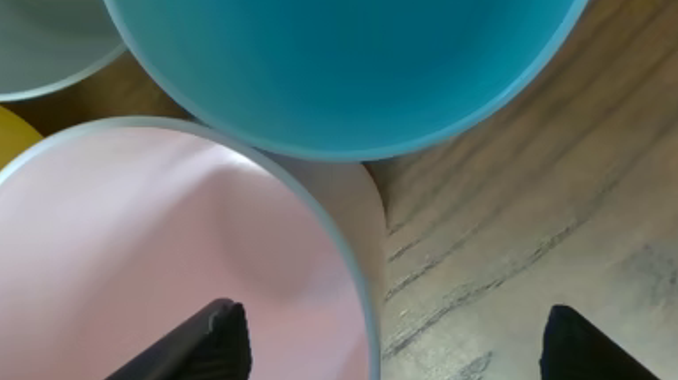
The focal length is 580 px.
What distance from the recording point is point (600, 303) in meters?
0.163

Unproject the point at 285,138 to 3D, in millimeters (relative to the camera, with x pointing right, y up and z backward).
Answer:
(-8, 8, -86)

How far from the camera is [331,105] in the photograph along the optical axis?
0.331ft

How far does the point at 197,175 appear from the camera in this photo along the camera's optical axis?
0.168 meters

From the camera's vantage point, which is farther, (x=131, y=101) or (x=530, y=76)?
(x=131, y=101)

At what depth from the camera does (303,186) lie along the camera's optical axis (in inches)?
3.42

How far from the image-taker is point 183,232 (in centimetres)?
16.8

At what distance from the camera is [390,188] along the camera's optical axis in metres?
0.169

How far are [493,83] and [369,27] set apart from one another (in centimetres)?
8.3

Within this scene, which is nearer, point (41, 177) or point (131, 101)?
point (41, 177)

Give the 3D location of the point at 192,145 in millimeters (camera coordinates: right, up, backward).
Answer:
(-35, 11, -142)

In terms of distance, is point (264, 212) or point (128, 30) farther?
point (264, 212)

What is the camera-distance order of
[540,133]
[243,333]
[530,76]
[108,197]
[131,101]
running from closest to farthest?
[530,76] → [243,333] → [108,197] → [540,133] → [131,101]

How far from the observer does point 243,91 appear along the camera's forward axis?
9.5 cm

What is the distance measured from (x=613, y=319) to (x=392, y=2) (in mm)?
111

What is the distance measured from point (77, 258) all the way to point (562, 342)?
0.314 feet

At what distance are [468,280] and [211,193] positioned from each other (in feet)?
0.264

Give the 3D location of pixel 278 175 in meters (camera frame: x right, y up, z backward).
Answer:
(-0.009, 0.002, -0.087)

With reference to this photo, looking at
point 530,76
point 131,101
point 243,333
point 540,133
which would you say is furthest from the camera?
point 131,101

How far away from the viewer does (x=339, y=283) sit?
0.575ft

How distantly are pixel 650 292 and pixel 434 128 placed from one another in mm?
115

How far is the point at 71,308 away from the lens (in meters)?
0.125

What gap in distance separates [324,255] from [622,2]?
4.35 inches
